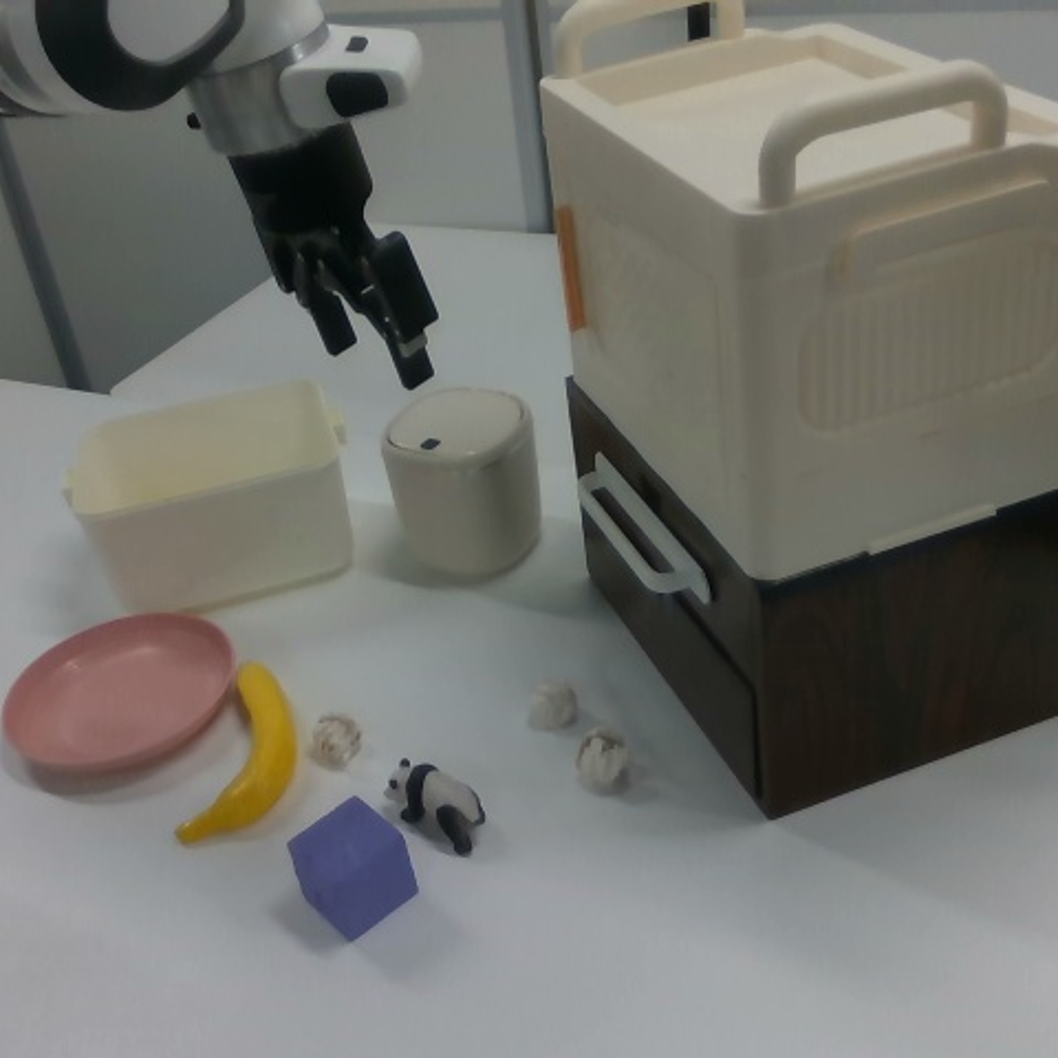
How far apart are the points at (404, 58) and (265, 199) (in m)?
0.114
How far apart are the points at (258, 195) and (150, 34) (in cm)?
14.1
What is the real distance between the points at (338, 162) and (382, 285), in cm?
7.4
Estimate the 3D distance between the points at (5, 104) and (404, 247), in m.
0.225
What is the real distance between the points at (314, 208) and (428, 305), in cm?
8.6
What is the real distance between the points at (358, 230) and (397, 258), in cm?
3.4
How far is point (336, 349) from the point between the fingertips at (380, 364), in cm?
4.4
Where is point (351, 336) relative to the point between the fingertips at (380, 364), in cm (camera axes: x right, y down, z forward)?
-2.2, -2.3, 3.1
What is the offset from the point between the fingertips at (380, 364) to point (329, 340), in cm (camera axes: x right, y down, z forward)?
-3.6, -1.9, 2.1
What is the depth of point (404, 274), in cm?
78.3
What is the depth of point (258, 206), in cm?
78.3
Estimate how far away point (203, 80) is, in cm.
72.6
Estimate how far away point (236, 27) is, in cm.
69.7
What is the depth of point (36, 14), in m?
0.625
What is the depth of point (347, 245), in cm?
79.0
